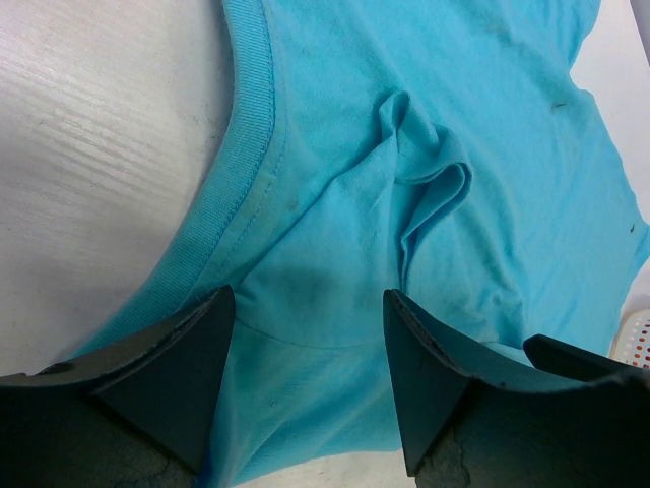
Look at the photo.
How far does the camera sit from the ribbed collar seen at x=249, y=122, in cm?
14.2 centimetres.
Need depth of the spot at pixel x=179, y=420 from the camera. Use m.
0.094 metres.
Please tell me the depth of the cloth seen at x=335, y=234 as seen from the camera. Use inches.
7.0 inches.
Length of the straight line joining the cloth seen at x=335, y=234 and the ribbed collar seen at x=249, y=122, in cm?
6.2 centimetres.
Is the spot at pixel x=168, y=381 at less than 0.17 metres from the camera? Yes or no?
Yes.
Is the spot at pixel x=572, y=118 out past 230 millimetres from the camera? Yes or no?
Yes.
